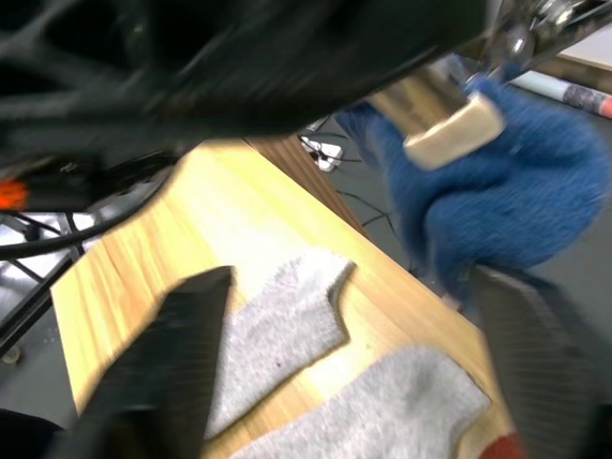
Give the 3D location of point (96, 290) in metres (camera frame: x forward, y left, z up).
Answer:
(0.468, 0.233, -0.068)

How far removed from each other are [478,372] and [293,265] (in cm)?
16.1

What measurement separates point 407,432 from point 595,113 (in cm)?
111.2

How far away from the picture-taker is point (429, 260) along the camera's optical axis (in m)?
0.119

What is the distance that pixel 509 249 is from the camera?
0.323 feet

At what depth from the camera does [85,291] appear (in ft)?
1.564

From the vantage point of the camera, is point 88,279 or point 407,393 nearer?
point 407,393

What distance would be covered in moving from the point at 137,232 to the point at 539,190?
46.7 centimetres

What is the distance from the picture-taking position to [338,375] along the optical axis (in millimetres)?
282

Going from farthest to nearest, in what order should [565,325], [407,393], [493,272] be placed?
[407,393]
[493,272]
[565,325]

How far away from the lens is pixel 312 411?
0.272 meters

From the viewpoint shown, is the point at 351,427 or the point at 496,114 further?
the point at 351,427

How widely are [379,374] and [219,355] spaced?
0.194m

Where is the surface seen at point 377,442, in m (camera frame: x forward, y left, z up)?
(0.245, -0.043, -0.127)

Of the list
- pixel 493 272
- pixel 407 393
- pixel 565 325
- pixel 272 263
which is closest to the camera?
pixel 565 325

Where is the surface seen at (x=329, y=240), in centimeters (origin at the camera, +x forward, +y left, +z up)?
(34.6, -2.0, -1.0)

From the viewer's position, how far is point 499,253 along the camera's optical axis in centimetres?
10.0

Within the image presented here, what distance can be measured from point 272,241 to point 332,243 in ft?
0.206

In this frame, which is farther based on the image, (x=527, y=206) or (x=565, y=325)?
(x=527, y=206)

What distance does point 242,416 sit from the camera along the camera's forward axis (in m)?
0.299

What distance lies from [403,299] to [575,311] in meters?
0.220

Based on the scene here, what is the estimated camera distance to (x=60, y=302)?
489mm

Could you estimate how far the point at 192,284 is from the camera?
9.4 centimetres
